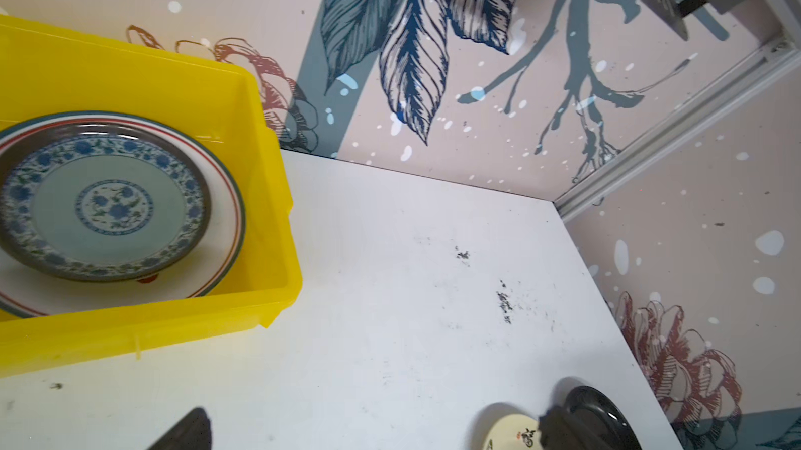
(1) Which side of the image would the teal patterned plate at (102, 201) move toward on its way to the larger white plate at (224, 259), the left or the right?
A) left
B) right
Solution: B) right
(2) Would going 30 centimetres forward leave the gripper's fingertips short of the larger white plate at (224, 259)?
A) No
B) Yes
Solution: A) No
